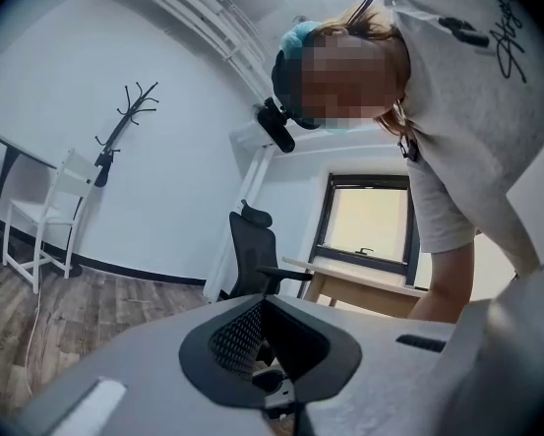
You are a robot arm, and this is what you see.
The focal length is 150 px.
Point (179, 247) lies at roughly 1.51 m from the camera.
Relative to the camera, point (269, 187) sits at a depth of 1.84 m.
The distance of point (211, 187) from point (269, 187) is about 0.71 m.
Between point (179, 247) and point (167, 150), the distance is 1.08 m.
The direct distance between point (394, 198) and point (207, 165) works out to 2.11 m.
